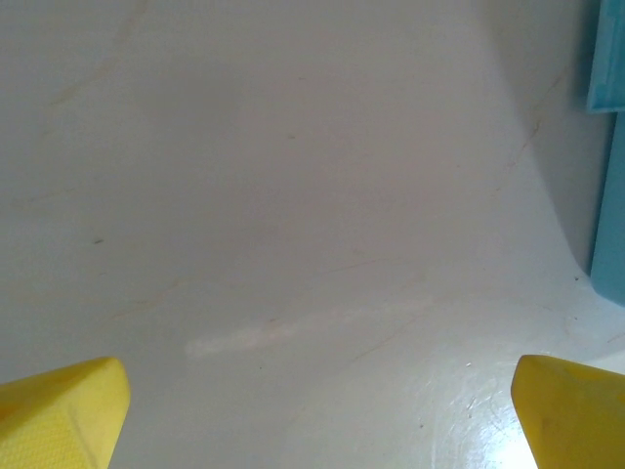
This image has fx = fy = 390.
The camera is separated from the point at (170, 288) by 14.5 cm.
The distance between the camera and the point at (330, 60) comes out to 13.7 cm.
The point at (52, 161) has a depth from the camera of 12.2 cm.
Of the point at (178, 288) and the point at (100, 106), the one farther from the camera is the point at (178, 288).
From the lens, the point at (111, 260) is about 13.6 cm away.
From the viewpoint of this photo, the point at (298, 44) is 13.2 cm away.
